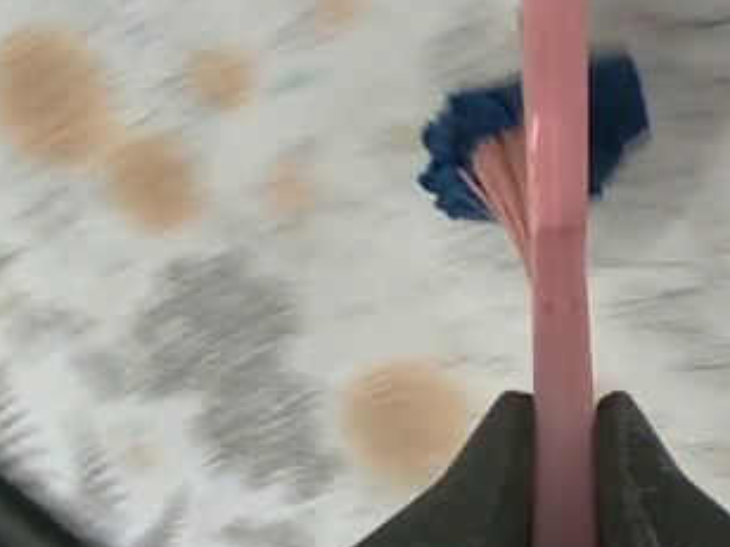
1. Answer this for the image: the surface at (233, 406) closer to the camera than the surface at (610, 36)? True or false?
false
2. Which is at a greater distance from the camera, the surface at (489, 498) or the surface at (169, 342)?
surface at (169, 342)
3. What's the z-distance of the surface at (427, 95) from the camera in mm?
291
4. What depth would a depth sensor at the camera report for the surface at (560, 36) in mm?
149
